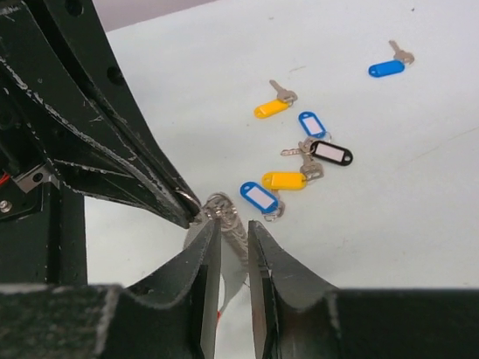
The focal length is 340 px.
The yellow-tagged key @ <274, 180> and the small silver key @ <286, 95>: which one is farther from the gripper's fingertips? Return JSON.
=> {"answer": "small silver key"}
Is the yellow tag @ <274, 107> or the blue-tagged key @ <394, 66> located farther from the gripper's fingertips? Return JSON.
=> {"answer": "blue-tagged key"}
